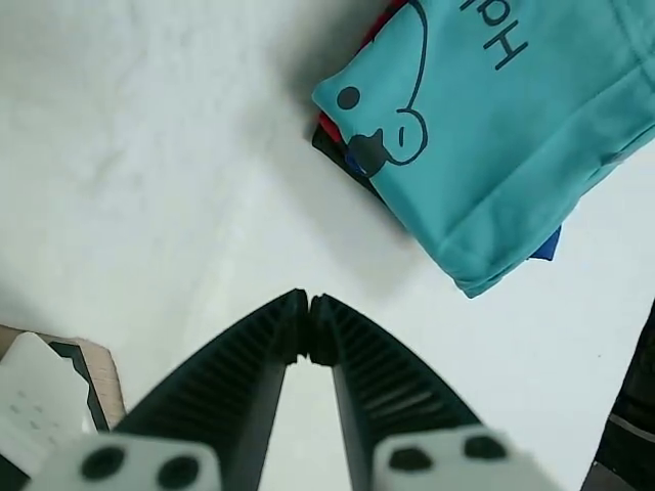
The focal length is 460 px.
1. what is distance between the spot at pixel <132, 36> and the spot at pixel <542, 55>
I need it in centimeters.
20.5 centimeters
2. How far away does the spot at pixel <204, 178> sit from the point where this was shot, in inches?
9.9 inches
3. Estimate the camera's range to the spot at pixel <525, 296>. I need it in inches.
14.0 inches
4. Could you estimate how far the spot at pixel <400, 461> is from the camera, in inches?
2.9 inches
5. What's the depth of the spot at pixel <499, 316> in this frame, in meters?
0.351 meters
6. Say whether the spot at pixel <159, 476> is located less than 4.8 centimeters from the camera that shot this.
no
